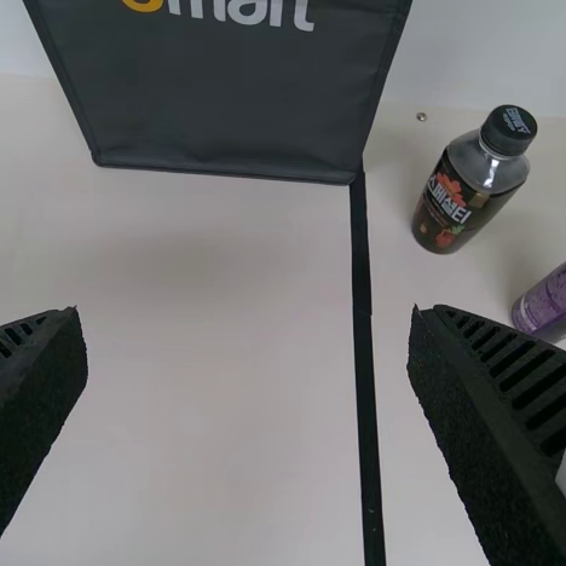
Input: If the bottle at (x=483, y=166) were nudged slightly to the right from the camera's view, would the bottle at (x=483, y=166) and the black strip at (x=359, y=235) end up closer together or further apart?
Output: Further apart.
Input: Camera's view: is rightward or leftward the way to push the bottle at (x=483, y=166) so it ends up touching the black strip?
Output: Leftward.
